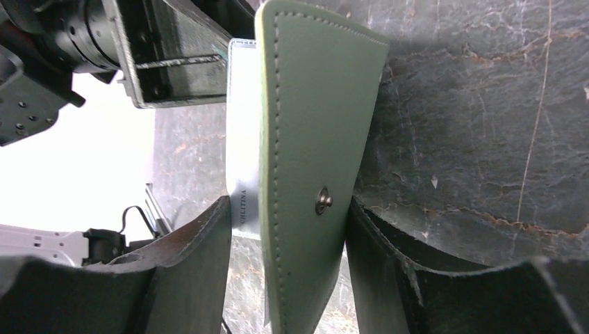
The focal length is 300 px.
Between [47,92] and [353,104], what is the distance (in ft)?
0.779

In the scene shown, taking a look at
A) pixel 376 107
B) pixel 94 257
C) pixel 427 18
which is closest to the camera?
pixel 427 18

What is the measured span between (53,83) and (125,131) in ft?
1.907

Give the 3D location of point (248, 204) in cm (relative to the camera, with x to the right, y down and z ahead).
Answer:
(-2.0, 1.7, 13.6)

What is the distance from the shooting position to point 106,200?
0.771 m

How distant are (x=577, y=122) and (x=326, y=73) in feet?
0.262

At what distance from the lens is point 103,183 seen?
75.8cm

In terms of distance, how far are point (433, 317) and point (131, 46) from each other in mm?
181

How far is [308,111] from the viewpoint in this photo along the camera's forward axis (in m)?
0.091

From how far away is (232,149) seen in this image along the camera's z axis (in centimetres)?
13.3

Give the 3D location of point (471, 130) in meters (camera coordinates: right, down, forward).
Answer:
(0.071, -0.015, 0.118)

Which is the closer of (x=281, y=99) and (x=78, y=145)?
(x=281, y=99)

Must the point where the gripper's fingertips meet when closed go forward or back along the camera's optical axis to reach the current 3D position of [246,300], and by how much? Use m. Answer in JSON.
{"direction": "forward", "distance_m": 0.141}

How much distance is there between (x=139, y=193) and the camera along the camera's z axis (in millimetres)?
810

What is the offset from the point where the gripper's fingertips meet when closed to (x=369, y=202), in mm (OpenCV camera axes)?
(43, 2, 13)

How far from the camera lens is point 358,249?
0.114m

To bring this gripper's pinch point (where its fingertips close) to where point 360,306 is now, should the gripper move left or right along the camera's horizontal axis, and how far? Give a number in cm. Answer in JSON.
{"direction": "right", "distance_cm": 2.7}

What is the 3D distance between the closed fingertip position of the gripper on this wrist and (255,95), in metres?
0.055

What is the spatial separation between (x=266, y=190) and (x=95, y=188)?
2.718 ft

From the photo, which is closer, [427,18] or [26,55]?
[427,18]

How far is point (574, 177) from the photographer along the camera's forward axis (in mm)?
93

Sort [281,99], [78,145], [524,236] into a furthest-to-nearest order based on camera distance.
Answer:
1. [78,145]
2. [524,236]
3. [281,99]

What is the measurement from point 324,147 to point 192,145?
15.01 inches

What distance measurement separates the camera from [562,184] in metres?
0.096

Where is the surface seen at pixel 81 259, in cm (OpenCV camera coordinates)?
(-31.8, 13.8, 44.7)

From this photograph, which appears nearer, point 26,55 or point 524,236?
point 524,236

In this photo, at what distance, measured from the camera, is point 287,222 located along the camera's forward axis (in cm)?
9.3
